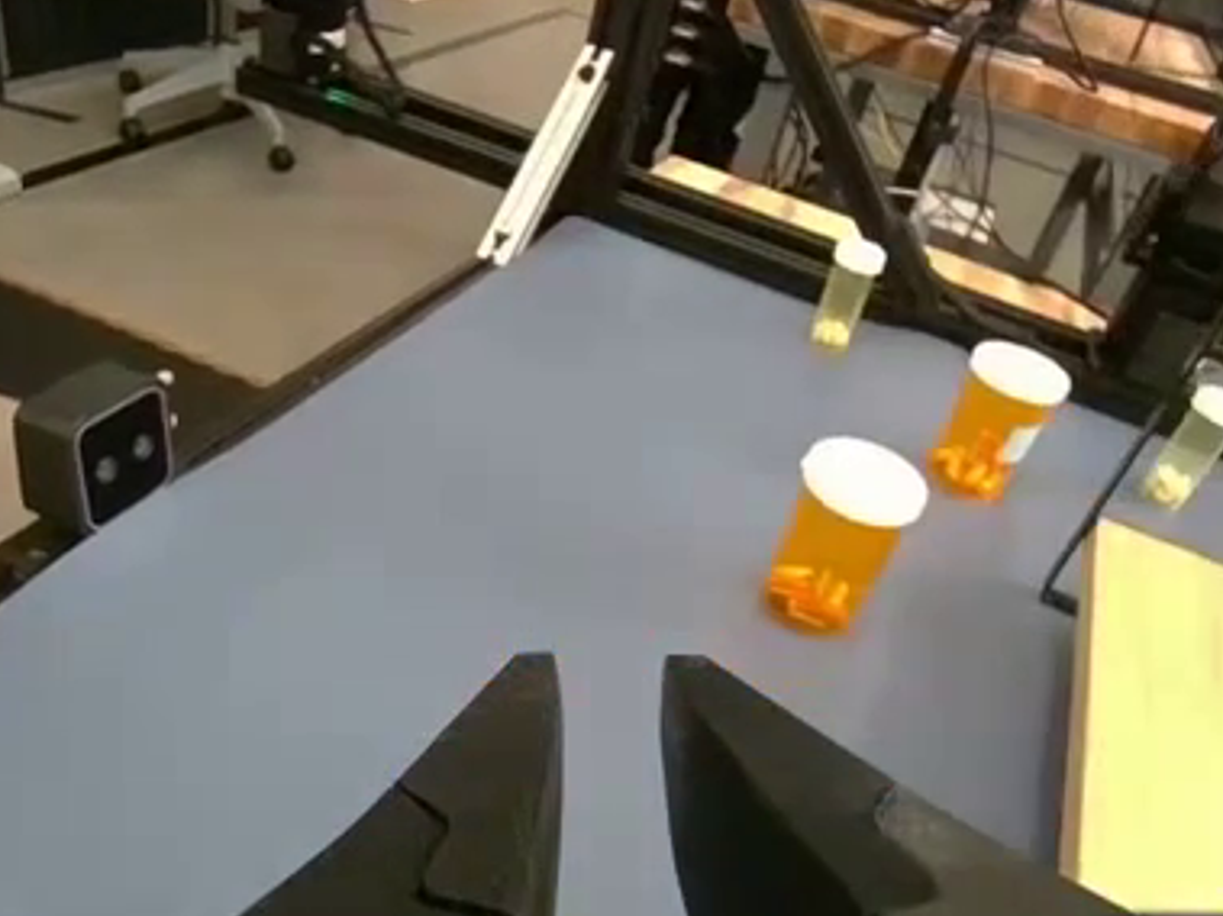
- What's the small white cap at <866, 478>'s width?
[A] 0.8 inches
[B] 1.8 inches
[C] 3.7 inches
[D] 0.4 inches
- B
- Which is farther away in this picture, the small pale bottle at <856, 253> or the small white cap at <866, 478>?
[A] the small white cap
[B] the small pale bottle
- B
